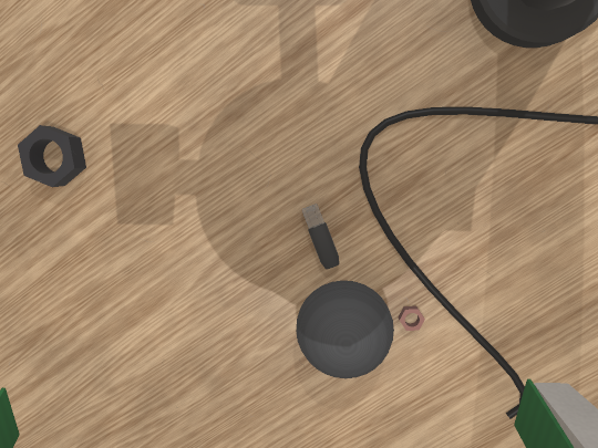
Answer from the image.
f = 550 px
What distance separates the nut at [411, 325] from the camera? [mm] roughly 402 millimeters
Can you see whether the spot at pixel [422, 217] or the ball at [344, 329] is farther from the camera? the spot at pixel [422, 217]
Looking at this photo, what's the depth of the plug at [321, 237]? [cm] roughly 38.9 centimeters
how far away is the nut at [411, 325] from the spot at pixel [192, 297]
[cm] roughly 16.5 centimeters
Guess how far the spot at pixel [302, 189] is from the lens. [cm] roughly 39.9 centimeters
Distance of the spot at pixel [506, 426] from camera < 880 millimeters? yes
